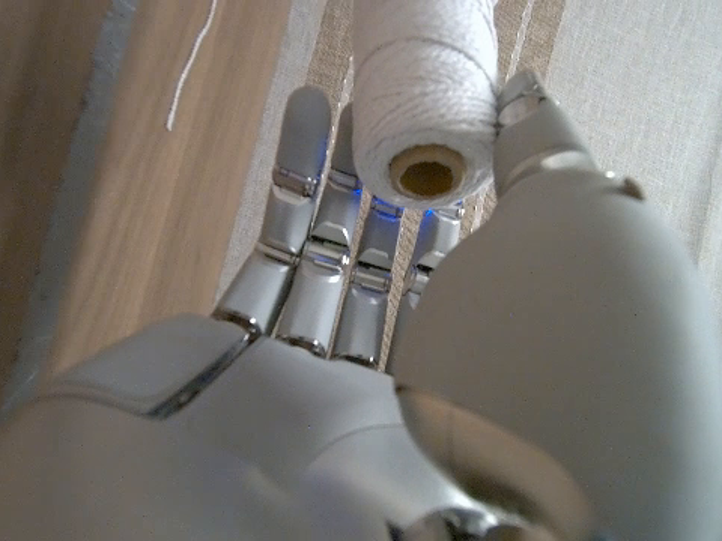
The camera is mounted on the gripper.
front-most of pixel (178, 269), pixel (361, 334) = pixel (361, 334)
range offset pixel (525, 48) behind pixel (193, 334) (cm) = 38.8
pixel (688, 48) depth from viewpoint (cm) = 49.2
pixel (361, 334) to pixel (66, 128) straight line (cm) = 15.8
